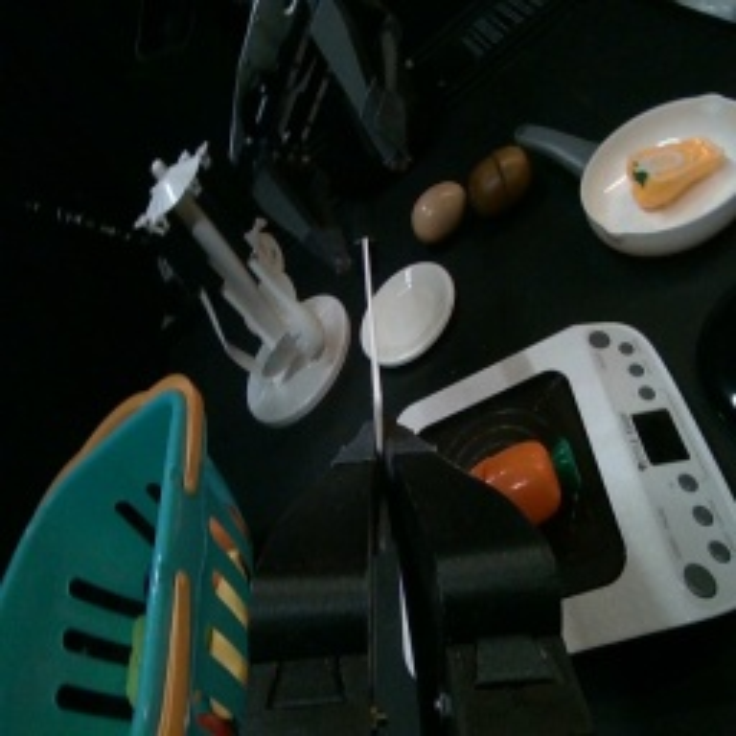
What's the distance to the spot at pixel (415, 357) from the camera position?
0.457 m

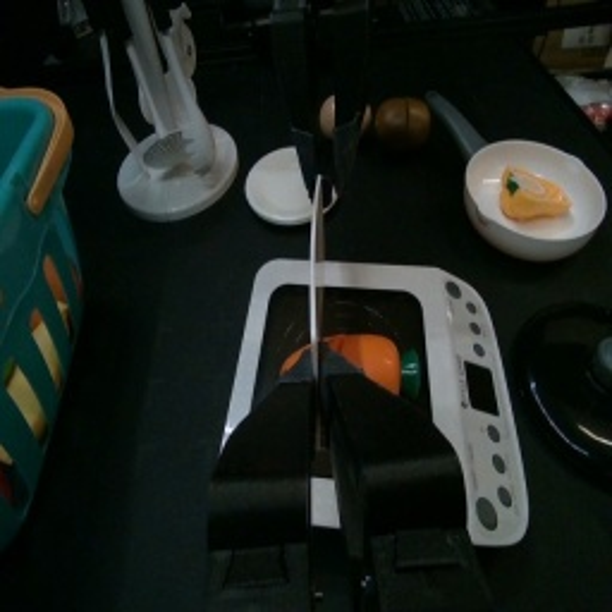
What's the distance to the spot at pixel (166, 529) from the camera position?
0.261 m

